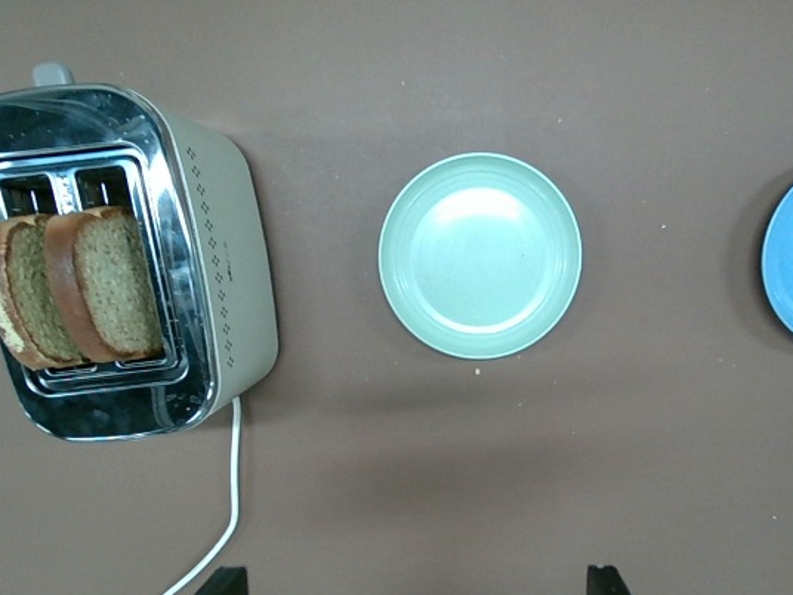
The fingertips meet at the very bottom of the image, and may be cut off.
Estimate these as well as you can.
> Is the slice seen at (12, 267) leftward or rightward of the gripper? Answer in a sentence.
With the gripper as reference, the slice seen at (12, 267) sits to the left.
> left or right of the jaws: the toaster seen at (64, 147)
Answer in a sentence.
The toaster seen at (64, 147) is positioned to the gripper's left.
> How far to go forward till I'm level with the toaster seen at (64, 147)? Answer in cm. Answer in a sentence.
Counting only the direction the gripper points, the toaster seen at (64, 147) is ahead of the jaw tips by 23 centimetres.
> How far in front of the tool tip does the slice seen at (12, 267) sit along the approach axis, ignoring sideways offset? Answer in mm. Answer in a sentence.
The approach depth from the fingertips to the slice seen at (12, 267) is about 214 millimetres.
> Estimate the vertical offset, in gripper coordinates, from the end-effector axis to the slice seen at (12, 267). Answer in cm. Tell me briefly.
The gripper should go 11 centimetres up.
